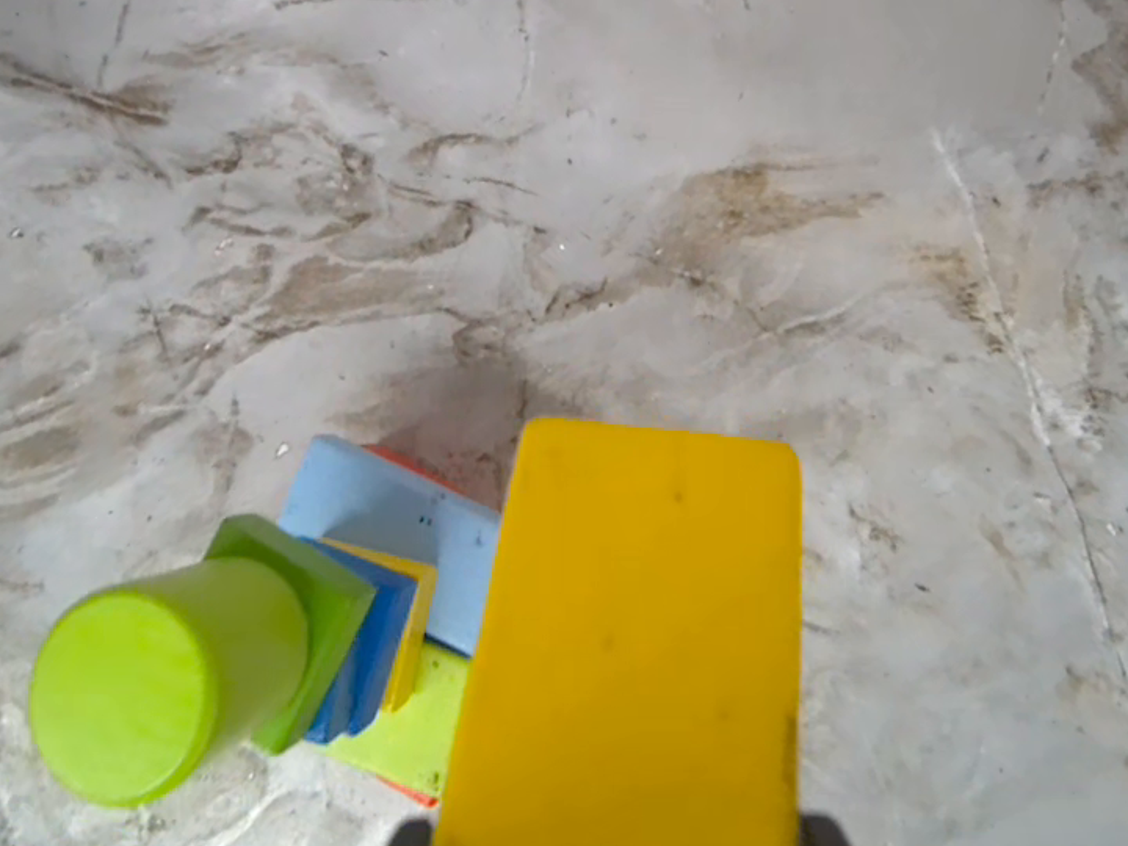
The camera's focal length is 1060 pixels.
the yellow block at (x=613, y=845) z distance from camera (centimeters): 9
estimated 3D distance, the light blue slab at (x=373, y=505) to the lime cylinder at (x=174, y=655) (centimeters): 10
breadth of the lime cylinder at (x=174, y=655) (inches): 1
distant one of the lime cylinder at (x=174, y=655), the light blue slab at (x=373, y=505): light blue slab
